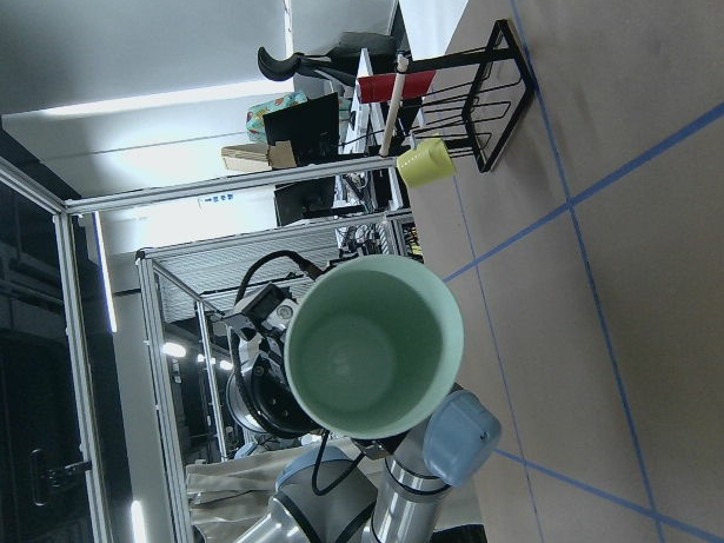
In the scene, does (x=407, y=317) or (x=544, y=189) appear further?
(x=544, y=189)

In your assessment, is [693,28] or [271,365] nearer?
[271,365]

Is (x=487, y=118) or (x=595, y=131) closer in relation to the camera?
(x=595, y=131)

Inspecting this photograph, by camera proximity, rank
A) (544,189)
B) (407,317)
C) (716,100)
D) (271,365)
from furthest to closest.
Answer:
(544,189) > (716,100) > (271,365) > (407,317)

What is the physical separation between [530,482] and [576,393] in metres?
0.333

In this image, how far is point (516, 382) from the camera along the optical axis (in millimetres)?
1018

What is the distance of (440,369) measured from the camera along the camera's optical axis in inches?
9.48

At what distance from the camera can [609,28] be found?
0.574 m

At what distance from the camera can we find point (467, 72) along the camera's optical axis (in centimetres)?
96.7

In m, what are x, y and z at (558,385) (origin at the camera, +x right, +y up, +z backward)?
(0.309, -0.180, -0.852)

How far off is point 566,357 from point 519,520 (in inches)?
20.60

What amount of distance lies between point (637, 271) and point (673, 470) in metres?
0.229

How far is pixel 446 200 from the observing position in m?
1.222

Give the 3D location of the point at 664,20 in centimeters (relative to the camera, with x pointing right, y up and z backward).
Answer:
(27.9, 23.2, -49.5)

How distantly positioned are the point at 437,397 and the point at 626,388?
0.540 meters

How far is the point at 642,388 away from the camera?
2.096ft

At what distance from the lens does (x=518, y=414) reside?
1.041 meters

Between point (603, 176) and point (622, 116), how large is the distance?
0.077m

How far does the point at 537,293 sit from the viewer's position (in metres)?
0.865

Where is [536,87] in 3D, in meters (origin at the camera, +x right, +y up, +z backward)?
(0.240, 0.253, -0.744)

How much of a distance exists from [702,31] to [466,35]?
1.762 feet

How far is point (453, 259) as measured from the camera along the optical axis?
125.8cm

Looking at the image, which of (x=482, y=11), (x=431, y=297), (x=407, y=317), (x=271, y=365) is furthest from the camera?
(x=482, y=11)
